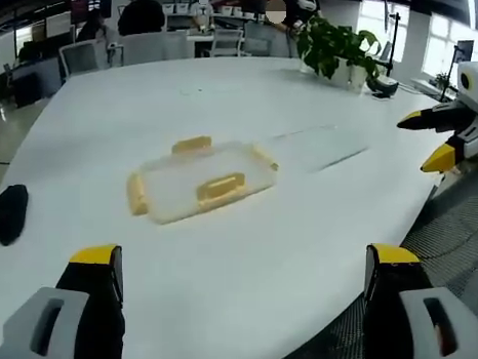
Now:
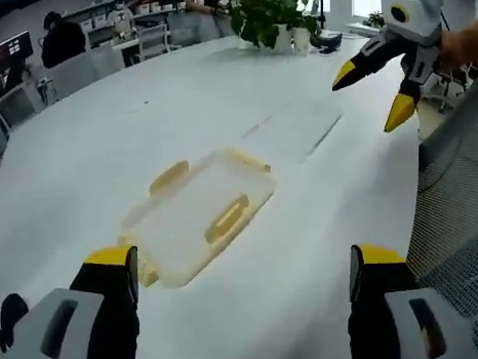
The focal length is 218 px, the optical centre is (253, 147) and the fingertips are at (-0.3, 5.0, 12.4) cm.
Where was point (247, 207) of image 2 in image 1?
[242, 186]
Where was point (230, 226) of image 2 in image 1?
[221, 193]
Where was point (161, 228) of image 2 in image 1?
[167, 179]
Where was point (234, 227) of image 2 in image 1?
[225, 196]
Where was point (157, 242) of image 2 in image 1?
[159, 187]
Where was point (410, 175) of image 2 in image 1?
[408, 215]
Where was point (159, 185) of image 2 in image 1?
[181, 148]
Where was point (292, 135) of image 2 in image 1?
[311, 151]
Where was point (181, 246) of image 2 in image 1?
[174, 195]
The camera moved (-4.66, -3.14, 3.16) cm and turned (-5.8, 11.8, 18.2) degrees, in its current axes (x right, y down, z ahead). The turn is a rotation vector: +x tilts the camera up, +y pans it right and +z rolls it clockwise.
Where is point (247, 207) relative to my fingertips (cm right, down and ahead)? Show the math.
Same point in image 1: (242, 186)
Lens distortion: small
Without the rotation = (242, 186) rotated by (5.8, -11.8, -18.2) degrees = (207, 173)
Parallax in x = 207 - 247 = -40 px
Pixels from centre = 207 - 253 = -46 px
Depth = (focal length × move right - pixels from centre × move ahead) / parallax = (218 × (-4.66) - (-46) × 3.16) / (-40) = (-1015.88 - (-145.36)) / (-40) = -870.52 / (-40) = 21.8 cm
Right of the camera ≈ -0.6 cm
Down from the camera ≈ 6.2 cm
Offset = (right, down, depth) - fingertips = (-0.6, 6.2, 21.8) - (-0.3, 5.0, 12.4) = (-0.3, 1.2, 9.4) cm
If I closed now, would that point be between the fingertips? no
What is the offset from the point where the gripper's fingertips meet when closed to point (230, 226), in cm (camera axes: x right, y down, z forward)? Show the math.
Same point in image 1: (221, 193)
Lens distortion: small
Without the rotation = (221, 193) rotated by (5.8, -11.8, -18.2) degrees = (188, 187)
Parallax in x = 188 - 230 = -42 px
Pixels from centre = 188 - 253 = -65 px
Depth = (focal length × move right - pixels from centre × move ahead) / parallax = (218 × (-4.66) - (-65) × 3.16) / (-42) = (-1015.88 - (-205.4)) / (-42) = -810.48 / (-42) = 19.3 cm
Right of the camera ≈ -2.2 cm
Down from the camera ≈ 7.4 cm
Offset = (right, down, depth) - fingertips = (-2.2, 7.4, 19.3) - (-0.3, 5.0, 12.4) = (-1.9, 2.4, 6.9) cm
If I closed now, would that point be between the fingertips? no
